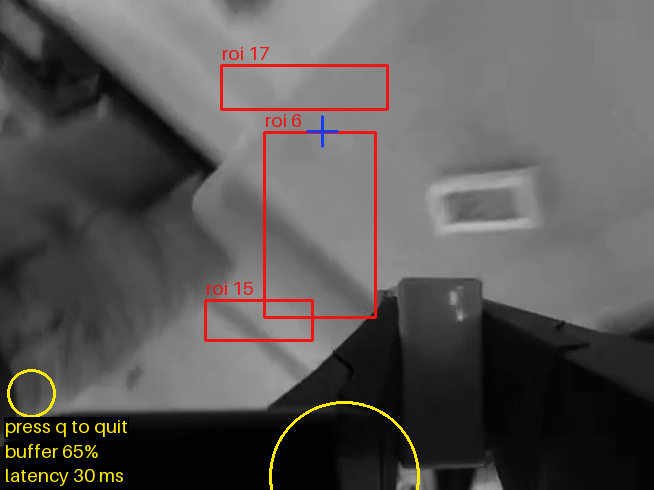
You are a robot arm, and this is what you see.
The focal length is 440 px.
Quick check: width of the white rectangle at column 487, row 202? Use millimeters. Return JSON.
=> {"estimate_mm": 37}
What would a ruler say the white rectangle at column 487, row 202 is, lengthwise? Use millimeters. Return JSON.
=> {"estimate_mm": 67}
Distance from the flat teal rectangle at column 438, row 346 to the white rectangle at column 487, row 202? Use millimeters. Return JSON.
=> {"estimate_mm": 201}
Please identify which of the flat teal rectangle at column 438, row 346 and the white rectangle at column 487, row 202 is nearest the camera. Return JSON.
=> {"estimate": "flat teal rectangle"}
